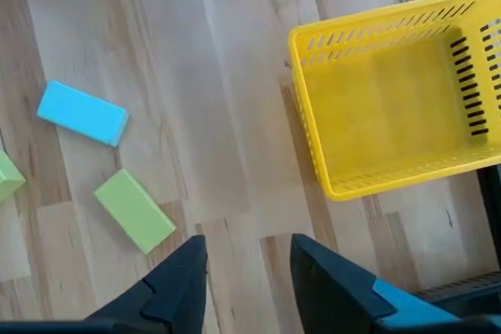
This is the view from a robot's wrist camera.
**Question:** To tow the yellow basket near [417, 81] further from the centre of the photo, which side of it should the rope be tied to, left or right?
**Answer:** right

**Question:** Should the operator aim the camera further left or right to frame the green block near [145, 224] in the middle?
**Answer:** left

